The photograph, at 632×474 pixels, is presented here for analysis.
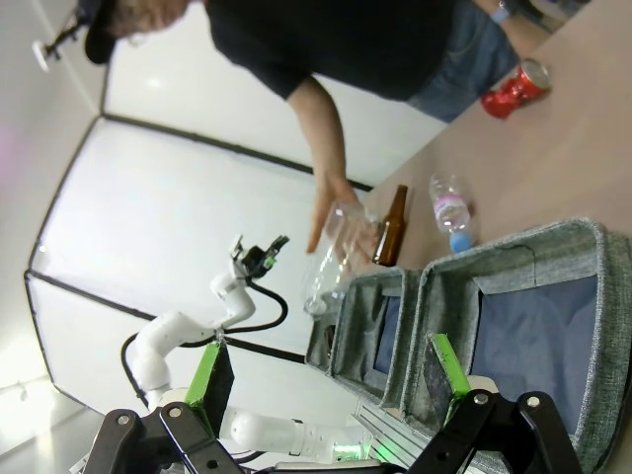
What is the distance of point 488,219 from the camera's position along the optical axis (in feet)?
1.63

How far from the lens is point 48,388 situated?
1879mm

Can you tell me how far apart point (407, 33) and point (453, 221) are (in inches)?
15.07

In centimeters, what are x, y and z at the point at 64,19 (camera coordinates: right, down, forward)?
(-144.0, -128.6, 139.1)

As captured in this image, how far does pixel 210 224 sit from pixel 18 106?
4.313 feet

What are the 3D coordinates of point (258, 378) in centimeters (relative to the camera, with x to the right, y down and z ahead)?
(-25.2, 57.8, 146.8)

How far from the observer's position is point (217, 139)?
1792mm

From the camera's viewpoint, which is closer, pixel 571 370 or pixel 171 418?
pixel 171 418

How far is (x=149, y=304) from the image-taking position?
4.738ft

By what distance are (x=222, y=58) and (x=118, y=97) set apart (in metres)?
0.71

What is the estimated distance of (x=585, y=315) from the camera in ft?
0.89

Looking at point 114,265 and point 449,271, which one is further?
point 114,265

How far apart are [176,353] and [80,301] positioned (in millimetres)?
512

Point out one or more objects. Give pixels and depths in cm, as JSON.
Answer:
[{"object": "basket", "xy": [523, 242], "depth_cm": 31.6}, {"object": "red can", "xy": [513, 88], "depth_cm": 42.4}]

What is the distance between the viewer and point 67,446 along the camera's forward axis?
198.0cm

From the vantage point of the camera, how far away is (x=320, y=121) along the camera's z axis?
73.7 cm

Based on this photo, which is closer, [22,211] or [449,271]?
[449,271]

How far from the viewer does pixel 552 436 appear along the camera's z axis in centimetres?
7.0
